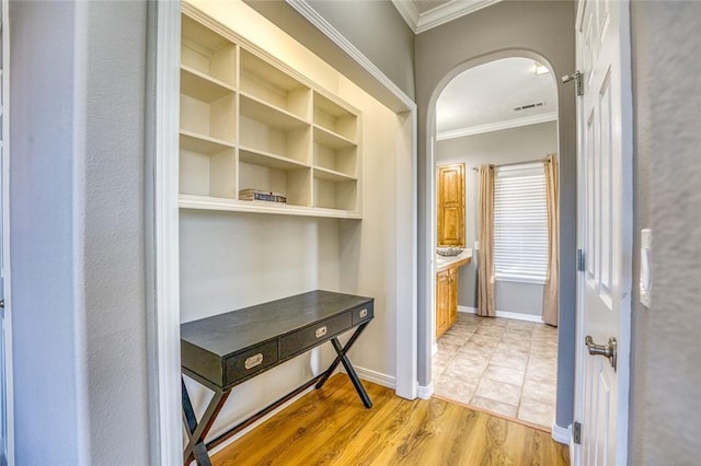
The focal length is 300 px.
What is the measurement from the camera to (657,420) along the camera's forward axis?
0.47 m

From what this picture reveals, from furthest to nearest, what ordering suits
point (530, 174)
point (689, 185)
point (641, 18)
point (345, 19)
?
point (530, 174) > point (345, 19) > point (641, 18) > point (689, 185)

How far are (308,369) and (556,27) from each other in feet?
9.07

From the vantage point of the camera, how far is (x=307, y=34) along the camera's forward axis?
1361 millimetres

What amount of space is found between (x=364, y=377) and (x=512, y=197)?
10.4ft

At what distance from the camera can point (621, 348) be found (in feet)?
2.02

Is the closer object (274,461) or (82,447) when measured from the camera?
(82,447)

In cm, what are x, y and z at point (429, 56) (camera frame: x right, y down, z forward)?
(58, -129, 221)

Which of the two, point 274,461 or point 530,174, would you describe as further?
point 530,174

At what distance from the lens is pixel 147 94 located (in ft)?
2.52

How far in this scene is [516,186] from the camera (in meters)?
4.13

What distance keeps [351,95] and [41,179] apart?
2136 mm

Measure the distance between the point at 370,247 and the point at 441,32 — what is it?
5.42 ft

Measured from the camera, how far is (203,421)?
1.36 m

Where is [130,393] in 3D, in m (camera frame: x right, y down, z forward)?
(-0.53, 0.39, 0.73)

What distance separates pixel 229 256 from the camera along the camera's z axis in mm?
1769

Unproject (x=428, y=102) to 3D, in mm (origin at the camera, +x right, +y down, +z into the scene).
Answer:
(570, -952, 2199)

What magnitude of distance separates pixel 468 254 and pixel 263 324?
3.57 m

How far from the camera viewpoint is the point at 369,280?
2453mm

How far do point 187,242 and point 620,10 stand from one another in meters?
1.76

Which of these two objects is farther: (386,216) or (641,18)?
(386,216)

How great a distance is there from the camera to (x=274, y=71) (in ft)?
5.91

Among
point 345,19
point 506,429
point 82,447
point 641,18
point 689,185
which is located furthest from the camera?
point 506,429
